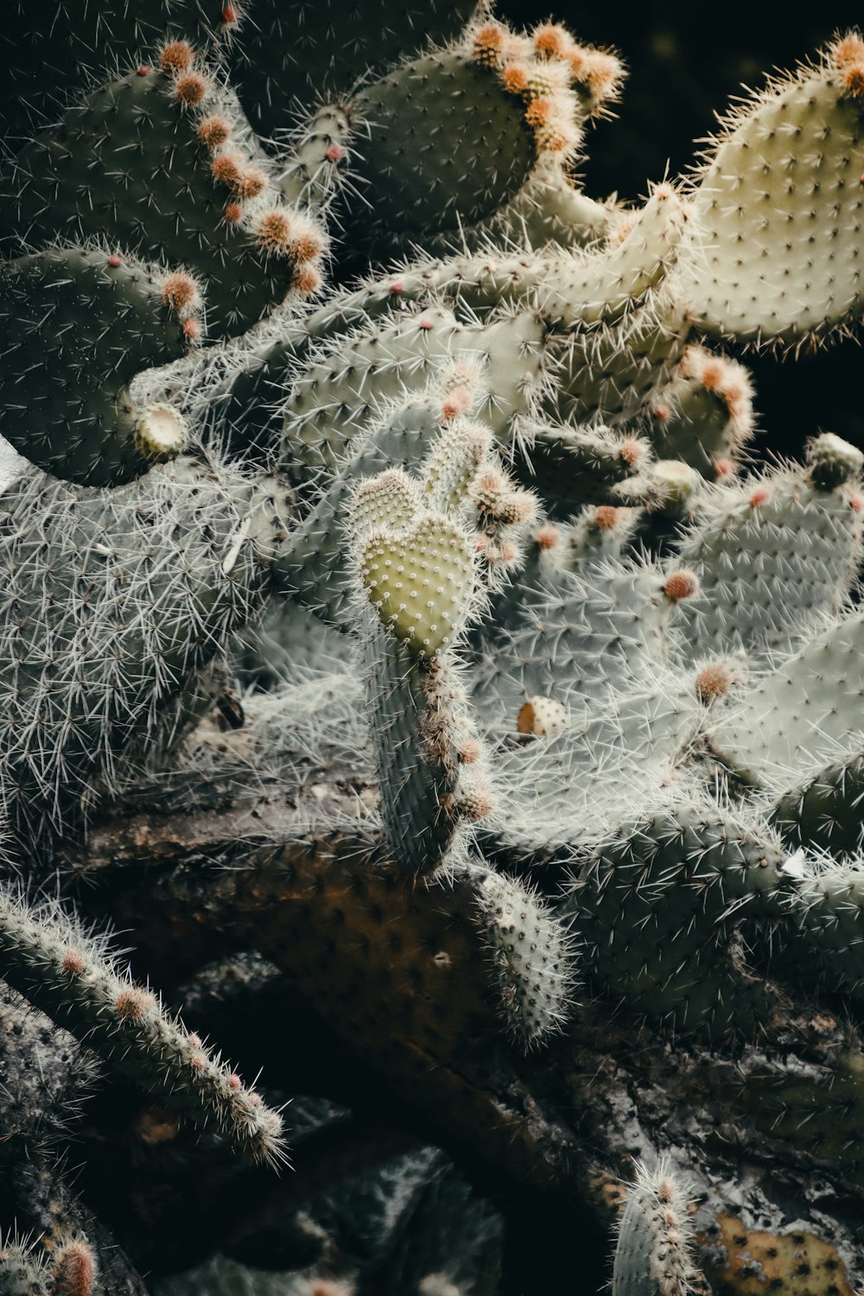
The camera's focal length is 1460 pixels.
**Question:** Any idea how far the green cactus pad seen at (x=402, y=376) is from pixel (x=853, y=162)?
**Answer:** 0.365m

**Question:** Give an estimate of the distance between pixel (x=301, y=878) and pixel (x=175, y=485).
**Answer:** Best guess: 0.279m.

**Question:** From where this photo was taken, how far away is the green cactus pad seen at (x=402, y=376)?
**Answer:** Maybe 0.975m.

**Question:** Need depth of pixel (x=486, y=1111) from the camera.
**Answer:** It's roughly 0.949m from the lens.

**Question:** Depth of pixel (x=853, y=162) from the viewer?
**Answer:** Maybe 1.042m.

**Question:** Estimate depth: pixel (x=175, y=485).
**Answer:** Roughly 0.991m.

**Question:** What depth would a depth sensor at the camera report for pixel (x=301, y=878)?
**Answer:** I'd estimate 0.987m.

